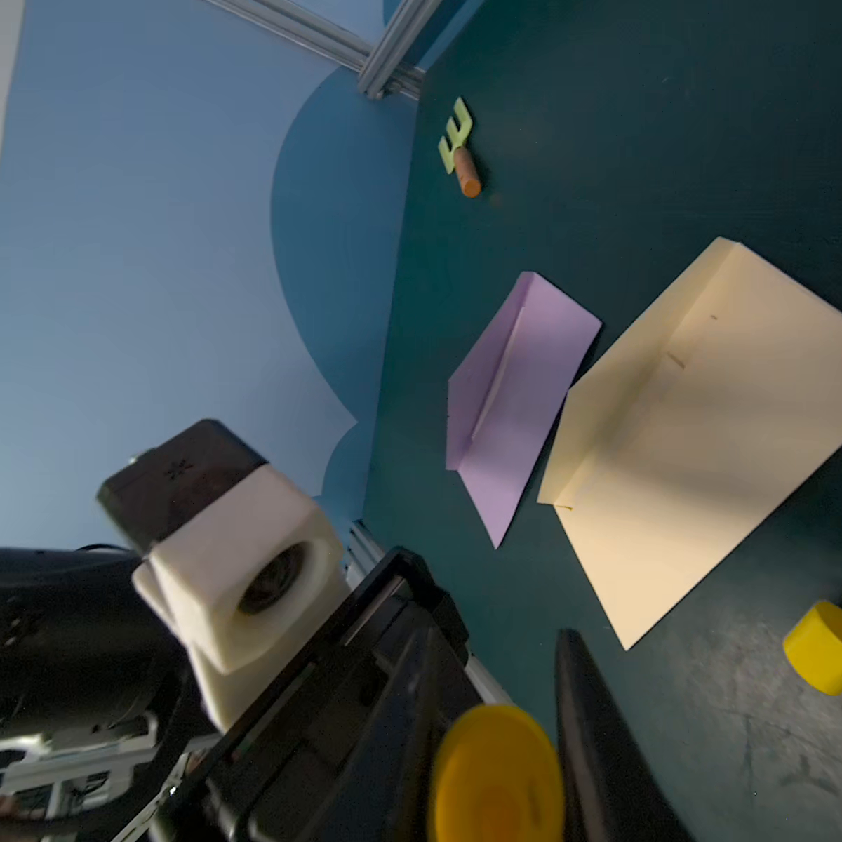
how big is the cream envelope at (742, 378) lengthwise
Report lengths in cm. Digits only.
21.3
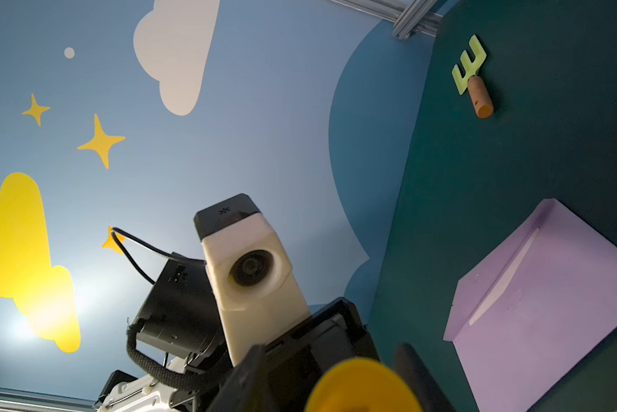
how big is the purple sheet at (576, 287) lengthwise
Report lengths in cm. Digits only.
20.8
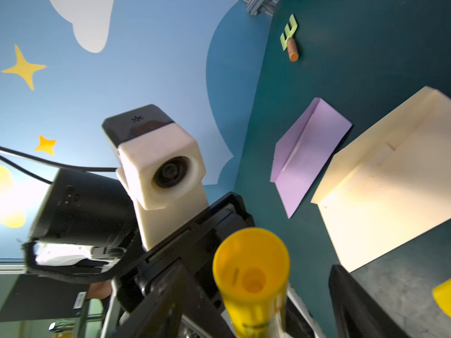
how big is the purple envelope at (305, 147) lengthwise
Report lengths in cm. Digits only.
21.2
